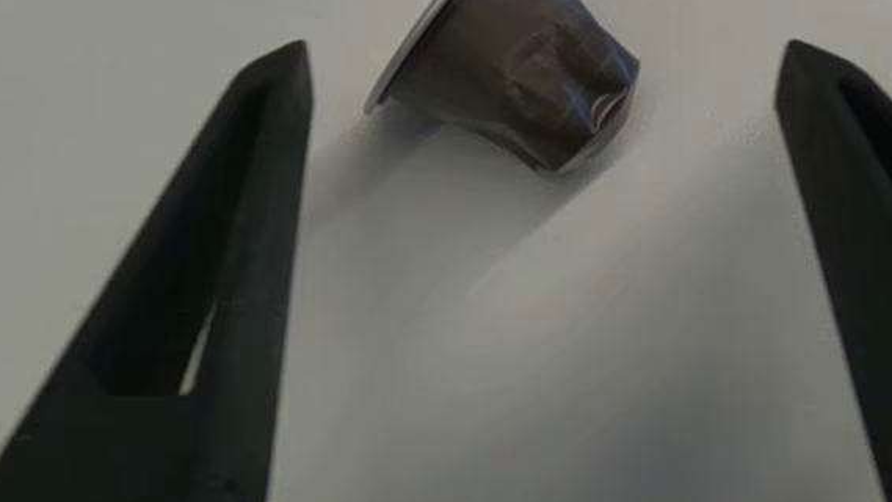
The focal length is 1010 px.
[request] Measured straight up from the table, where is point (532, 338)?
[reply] 0.0 centimetres
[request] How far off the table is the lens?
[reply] 15.2 centimetres
